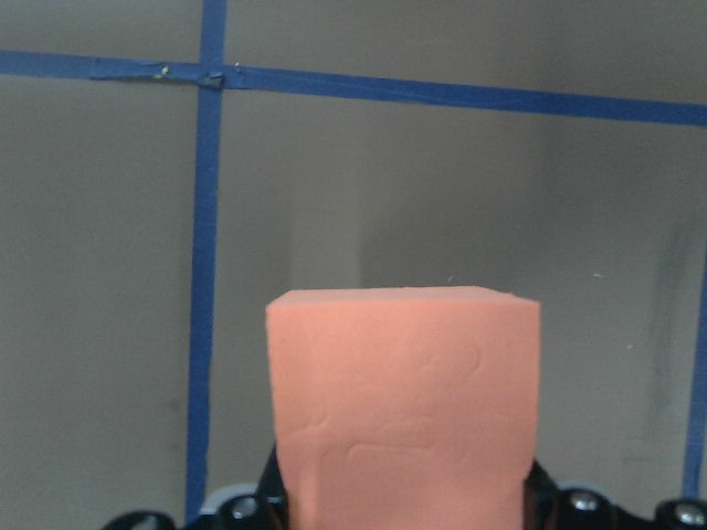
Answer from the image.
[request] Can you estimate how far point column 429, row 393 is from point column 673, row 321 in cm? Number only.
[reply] 18.7
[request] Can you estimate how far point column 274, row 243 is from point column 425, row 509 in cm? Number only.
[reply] 14.0
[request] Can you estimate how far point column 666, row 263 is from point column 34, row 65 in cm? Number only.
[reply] 30.0
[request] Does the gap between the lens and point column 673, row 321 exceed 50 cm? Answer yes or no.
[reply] No
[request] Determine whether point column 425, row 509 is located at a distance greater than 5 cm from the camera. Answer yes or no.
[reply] Yes
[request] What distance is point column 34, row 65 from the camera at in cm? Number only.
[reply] 21.7
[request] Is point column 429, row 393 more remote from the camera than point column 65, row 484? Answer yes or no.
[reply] No
